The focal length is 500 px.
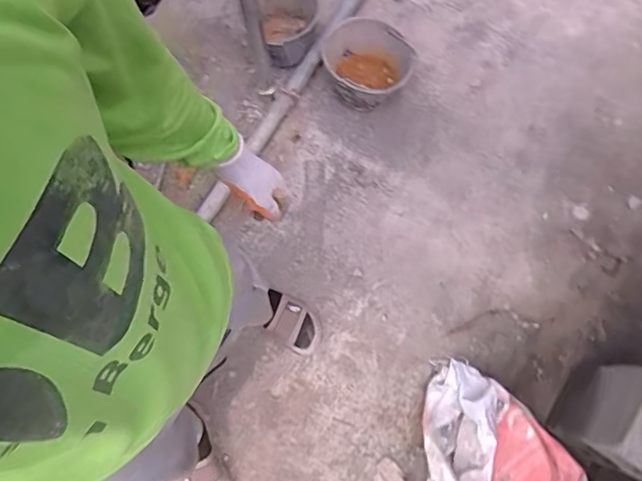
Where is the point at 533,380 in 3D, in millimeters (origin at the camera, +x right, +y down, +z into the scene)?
(547, 356, 1299)

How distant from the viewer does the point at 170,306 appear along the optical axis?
0.432m

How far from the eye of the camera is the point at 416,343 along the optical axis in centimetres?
134.4

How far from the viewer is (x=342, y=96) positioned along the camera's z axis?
148.6 cm

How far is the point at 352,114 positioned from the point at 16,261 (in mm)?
1325

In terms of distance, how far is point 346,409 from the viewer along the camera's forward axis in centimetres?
132.2

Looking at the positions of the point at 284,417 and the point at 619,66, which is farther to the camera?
the point at 619,66

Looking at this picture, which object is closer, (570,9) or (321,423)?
(321,423)

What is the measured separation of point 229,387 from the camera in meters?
1.337

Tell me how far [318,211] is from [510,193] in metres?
0.555

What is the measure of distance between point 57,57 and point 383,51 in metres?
1.329

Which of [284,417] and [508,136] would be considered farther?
[508,136]

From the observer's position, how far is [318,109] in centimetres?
150.9

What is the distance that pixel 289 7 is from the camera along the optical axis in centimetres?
148.9

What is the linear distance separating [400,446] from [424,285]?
41.1 centimetres

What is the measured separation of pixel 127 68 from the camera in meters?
0.389

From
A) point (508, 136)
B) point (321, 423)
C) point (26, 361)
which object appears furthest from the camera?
point (508, 136)

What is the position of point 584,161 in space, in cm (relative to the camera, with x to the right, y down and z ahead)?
(76.4, -23.1, 141.8)

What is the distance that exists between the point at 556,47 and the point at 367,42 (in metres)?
0.604

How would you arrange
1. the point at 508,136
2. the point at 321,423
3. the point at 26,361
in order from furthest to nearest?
the point at 508,136, the point at 321,423, the point at 26,361

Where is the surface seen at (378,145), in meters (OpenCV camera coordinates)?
(0.170, -0.285, 1.474)

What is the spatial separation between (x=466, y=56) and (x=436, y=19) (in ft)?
0.547

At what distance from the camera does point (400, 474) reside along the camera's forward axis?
4.172 ft
